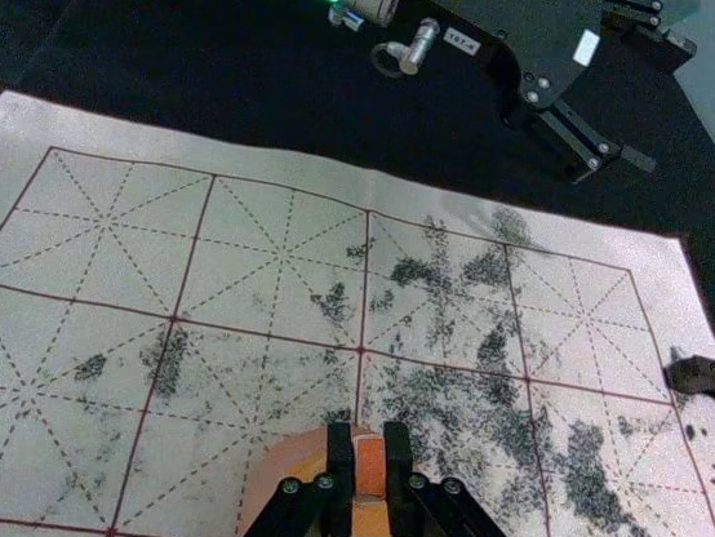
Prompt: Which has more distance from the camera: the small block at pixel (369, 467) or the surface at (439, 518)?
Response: the small block at pixel (369, 467)

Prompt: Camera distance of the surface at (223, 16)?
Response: 0.421m

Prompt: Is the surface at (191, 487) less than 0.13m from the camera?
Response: nope

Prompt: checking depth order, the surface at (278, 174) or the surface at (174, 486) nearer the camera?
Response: the surface at (174, 486)

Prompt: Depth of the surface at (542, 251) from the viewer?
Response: 0.356m

